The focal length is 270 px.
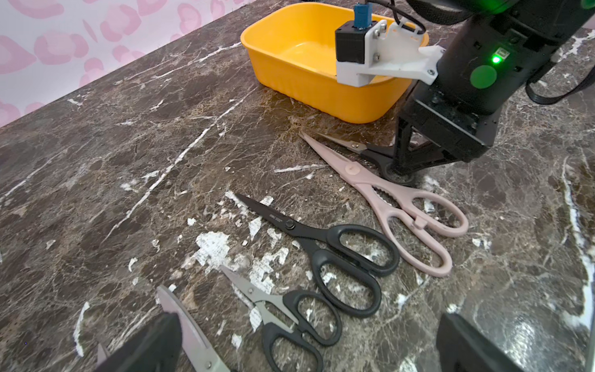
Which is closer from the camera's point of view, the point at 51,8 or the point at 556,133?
the point at 556,133

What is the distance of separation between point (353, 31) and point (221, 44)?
15.19 inches

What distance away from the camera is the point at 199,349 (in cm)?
21.1

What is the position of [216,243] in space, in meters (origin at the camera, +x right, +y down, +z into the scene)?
(-0.078, 0.051, 0.268)

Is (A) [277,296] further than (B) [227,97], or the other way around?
(B) [227,97]

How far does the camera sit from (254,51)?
0.360 m

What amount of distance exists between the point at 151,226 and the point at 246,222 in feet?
0.327

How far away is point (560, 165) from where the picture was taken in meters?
0.274

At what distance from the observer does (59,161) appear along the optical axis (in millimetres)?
368

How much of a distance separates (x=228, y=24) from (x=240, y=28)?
1.55 inches

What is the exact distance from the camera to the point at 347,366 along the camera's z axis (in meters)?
0.197

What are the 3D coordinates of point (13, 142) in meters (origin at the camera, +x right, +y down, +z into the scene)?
(-0.410, -0.060, 0.405)

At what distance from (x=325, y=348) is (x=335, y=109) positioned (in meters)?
0.246

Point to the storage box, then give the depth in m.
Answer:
(292, 68), 0.334 m

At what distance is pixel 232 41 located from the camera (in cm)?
52.9

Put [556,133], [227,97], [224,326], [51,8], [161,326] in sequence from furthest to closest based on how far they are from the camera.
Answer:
1. [51,8]
2. [227,97]
3. [556,133]
4. [224,326]
5. [161,326]

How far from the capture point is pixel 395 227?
0.838 feet

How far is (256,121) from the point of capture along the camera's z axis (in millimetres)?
373
